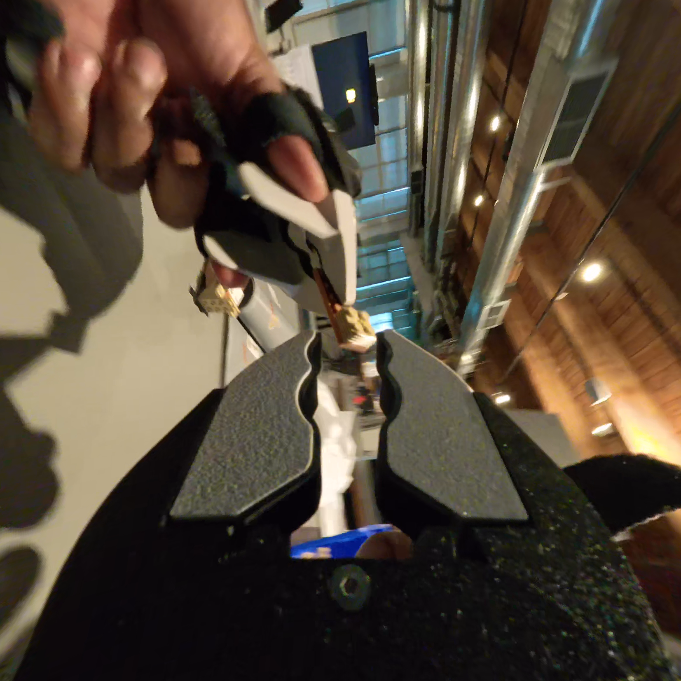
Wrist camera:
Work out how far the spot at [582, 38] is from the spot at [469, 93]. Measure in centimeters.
266.2 cm
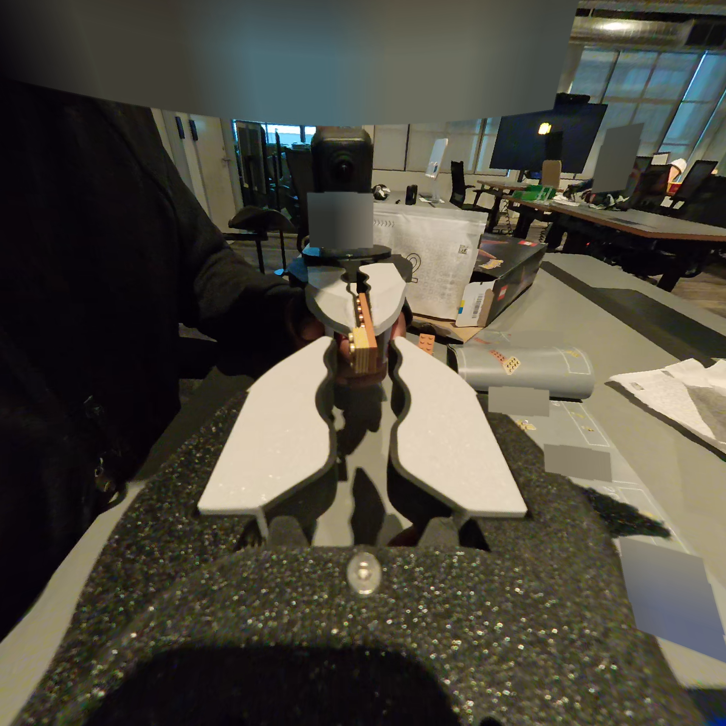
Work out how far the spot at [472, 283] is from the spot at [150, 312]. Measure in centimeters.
34.9 cm
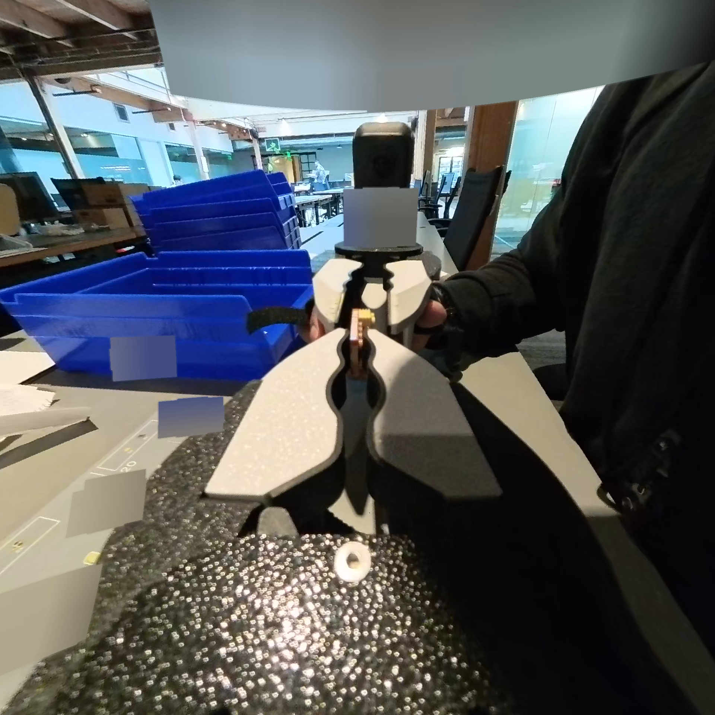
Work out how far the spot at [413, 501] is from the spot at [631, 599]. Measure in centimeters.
17.8 cm
